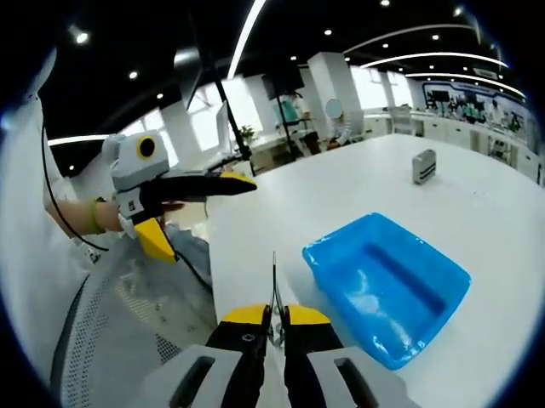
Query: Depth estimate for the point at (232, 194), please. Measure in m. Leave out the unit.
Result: 0.22
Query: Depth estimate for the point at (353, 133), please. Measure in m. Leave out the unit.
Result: 2.02
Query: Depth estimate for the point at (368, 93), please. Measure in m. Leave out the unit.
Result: 3.78
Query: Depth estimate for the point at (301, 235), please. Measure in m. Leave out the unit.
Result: 0.32
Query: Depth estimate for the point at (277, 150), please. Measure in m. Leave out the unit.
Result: 2.66
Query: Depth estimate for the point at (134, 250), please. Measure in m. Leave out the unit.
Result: 0.19
